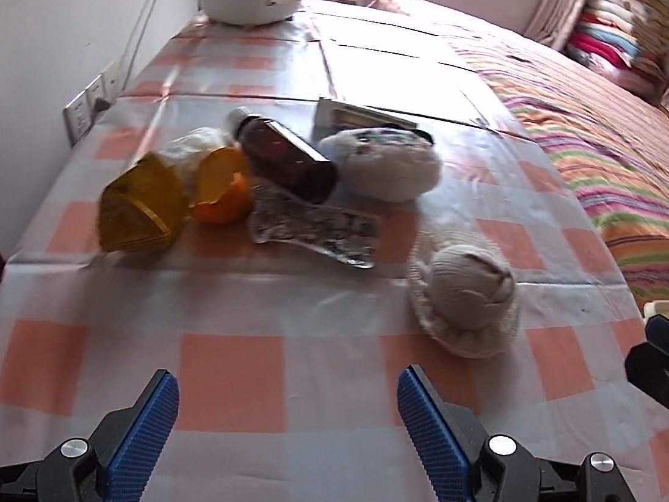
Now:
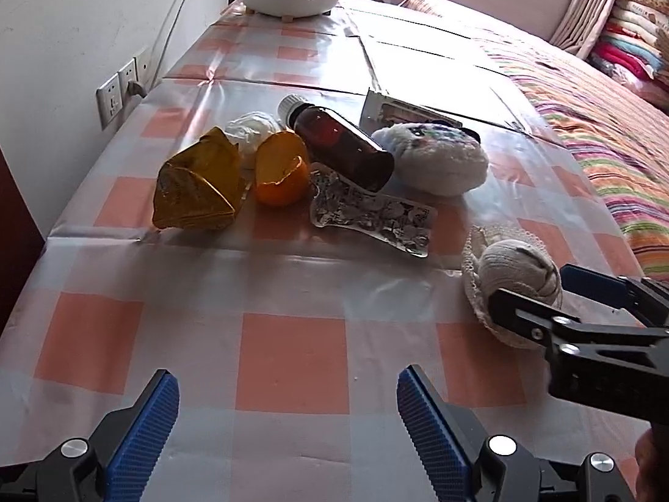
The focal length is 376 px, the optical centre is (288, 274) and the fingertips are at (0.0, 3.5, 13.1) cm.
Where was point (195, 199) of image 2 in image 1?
[134, 223]
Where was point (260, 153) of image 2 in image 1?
[202, 171]
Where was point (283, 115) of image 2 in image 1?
[230, 129]
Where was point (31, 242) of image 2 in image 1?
out of view
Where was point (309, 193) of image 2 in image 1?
[250, 209]
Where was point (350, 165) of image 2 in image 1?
[292, 177]
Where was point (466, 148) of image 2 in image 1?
[415, 151]
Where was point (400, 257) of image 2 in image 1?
[343, 269]
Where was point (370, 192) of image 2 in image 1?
[312, 204]
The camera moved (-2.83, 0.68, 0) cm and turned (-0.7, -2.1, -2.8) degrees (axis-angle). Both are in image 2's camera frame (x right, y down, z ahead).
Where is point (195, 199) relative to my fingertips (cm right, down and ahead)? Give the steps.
In image 1: (134, 223)
Lens distortion: too large to triangulate
Depth by eye ~ 21.1 cm
Right of the camera ~ -5.4 cm
Down from the camera ~ -4.4 cm
Offset = (right, down, depth) - fingertips = (-5.4, -4.4, 21.1) - (0.0, 3.5, 13.1) = (-5.4, -7.9, 8.0) cm
If I closed now, would that point be between the fingertips? no
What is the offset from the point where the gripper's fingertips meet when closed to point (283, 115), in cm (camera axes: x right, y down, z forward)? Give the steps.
In image 1: (230, 129)
Lens distortion: too large to triangulate
Depth by eye ~ 29.9 cm
Right of the camera ~ -0.4 cm
Down from the camera ~ -13.5 cm
Offset = (right, down, depth) - fingertips = (-0.4, -13.5, 29.9) - (0.0, 3.5, 13.1) = (-0.4, -17.0, 16.8) cm
If I closed now, would that point be between the fingertips? no
